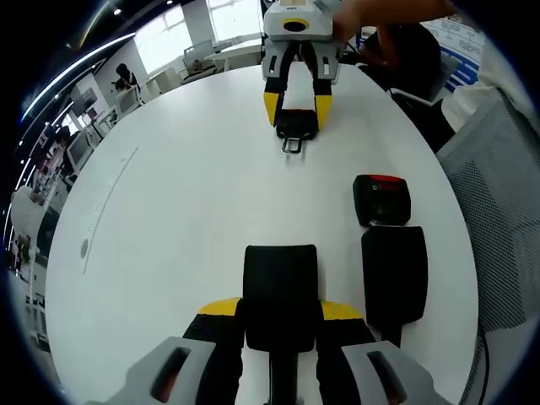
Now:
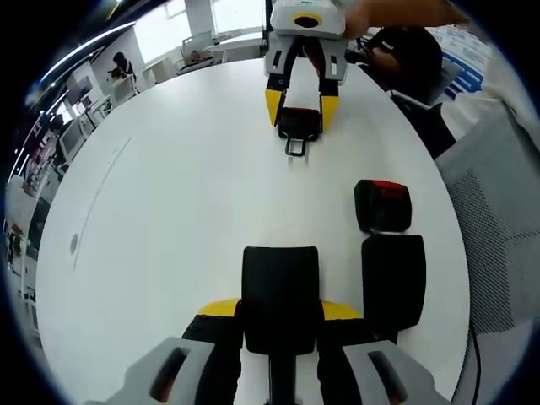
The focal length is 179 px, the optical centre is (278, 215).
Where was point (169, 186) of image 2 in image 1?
[174, 191]
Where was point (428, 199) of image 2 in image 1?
[429, 192]
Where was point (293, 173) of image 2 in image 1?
[291, 172]
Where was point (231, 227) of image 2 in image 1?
[233, 226]
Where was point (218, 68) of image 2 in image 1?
[220, 76]
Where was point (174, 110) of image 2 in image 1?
[178, 118]
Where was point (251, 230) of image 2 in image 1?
[251, 229]
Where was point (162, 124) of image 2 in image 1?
[167, 132]
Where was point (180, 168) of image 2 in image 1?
[184, 173]
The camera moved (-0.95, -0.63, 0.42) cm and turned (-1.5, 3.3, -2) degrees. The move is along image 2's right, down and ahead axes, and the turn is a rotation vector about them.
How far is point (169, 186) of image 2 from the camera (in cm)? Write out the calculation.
Same point in image 1: (174, 191)
Lens distortion: too large to triangulate
Depth: about 18.0 cm
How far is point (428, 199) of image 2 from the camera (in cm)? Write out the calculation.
Same point in image 1: (429, 192)
Lens distortion: too large to triangulate
Depth: about 15.9 cm
